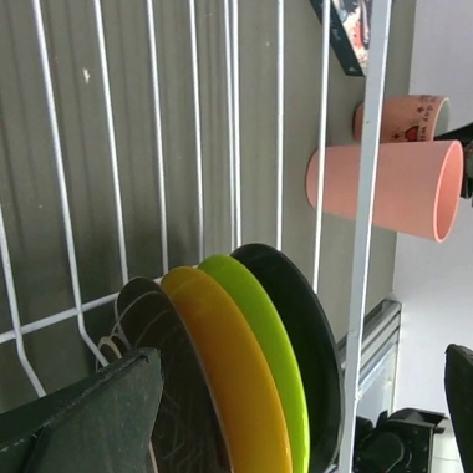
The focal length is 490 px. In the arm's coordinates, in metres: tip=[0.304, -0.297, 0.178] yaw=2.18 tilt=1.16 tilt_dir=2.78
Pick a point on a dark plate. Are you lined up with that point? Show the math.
Dark plate: pixel (295, 300)
Spot straight below the gripper: (9, 288)
Offset right in the picture ≈ 0.092 m
Offset up in the picture ≈ -0.018 m
Picture right, in the arm's axes = (cos(yaw), sin(yaw)) = (cos(2.18), sin(2.18)) = (-0.572, 0.820)
Picture up, in the arm's axes = (-sin(yaw), cos(yaw)) = (-0.820, -0.572)
Move = offset right × picture right + offset up × picture up = 0.092 × (-0.572, 0.820) + (-0.018) × (-0.820, -0.572) = (-0.038, 0.086) m
New position = tip + move = (0.304, -0.297) + (-0.038, 0.086) = (0.266, -0.211) m
Distance to move = √((-0.038)² + 0.086²) = 0.094 m
Lined up (within 0.02 m)? 0.094 ≥ 0.02, so no
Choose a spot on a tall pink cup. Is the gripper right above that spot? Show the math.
Tall pink cup: pixel (420, 174)
Spot straight below the gripper: (9, 288)
Offset right in the picture ≈ 0.285 m
Offset up in the picture ≈ 0.031 m
Picture right, in the arm's axes = (cos(yaw), sin(yaw)) = (cos(2.18), sin(2.18)) = (-0.572, 0.820)
Picture up, in the arm's axes = (-sin(yaw), cos(yaw)) = (-0.820, -0.572)
Move = offset right × picture right + offset up × picture up = 0.285 × (-0.572, 0.820) + 0.031 × (-0.820, -0.572) = (-0.188, 0.216) m
New position = tip + move = (0.304, -0.297) + (-0.188, 0.216) = (0.116, -0.081) m
Distance to move = √((-0.188)² + 0.216²) = 0.286 m
Lined up (within 0.02 m)? 0.286 ≥ 0.02, so no
